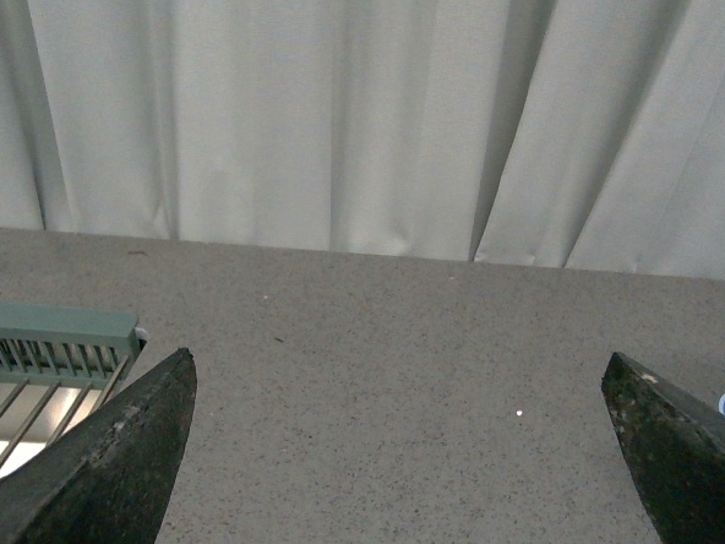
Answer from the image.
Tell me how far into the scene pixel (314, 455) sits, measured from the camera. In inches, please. Its depth is about 15.5 in.
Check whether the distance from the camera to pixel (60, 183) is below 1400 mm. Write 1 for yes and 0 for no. 1
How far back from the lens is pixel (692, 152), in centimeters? About 57.8 cm from the camera.
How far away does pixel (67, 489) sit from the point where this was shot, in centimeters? Close to 6.1 cm.
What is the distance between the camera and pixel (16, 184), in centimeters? Looks like 62.5 cm.
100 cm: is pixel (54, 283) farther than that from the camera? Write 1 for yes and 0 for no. 0
